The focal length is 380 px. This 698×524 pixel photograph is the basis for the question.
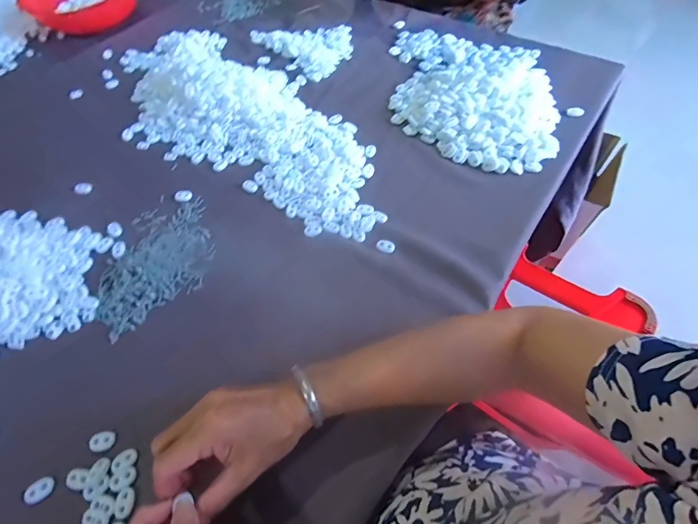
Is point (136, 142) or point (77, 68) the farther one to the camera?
point (77, 68)

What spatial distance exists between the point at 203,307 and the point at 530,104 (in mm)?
576

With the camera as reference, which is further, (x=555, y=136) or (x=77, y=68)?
(x=77, y=68)

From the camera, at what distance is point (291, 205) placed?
510 mm

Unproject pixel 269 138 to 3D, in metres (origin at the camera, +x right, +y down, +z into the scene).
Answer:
(-0.120, -0.187, 0.571)

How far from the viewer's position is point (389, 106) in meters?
0.620

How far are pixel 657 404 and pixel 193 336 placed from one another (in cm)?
51.0

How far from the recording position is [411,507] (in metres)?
0.323

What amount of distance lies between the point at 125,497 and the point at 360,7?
3.064ft

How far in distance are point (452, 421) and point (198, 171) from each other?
0.484m

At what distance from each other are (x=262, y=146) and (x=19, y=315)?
1.208 ft

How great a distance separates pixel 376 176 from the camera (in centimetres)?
53.5

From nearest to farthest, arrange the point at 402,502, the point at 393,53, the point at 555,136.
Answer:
the point at 402,502
the point at 555,136
the point at 393,53

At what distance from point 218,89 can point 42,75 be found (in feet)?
1.485

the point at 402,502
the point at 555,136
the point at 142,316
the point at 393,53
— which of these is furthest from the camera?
the point at 393,53

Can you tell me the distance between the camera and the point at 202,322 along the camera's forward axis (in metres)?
0.554

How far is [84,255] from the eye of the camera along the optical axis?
19.01 inches

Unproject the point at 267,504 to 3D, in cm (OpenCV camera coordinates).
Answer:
(-7.3, 21.8, 34.0)

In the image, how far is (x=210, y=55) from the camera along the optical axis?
0.717 metres

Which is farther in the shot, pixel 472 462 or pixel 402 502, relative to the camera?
pixel 472 462

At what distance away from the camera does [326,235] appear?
1.574ft

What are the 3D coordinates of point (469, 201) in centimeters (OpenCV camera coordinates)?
(16.2, -8.1, 50.7)

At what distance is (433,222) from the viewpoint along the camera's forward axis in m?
0.490
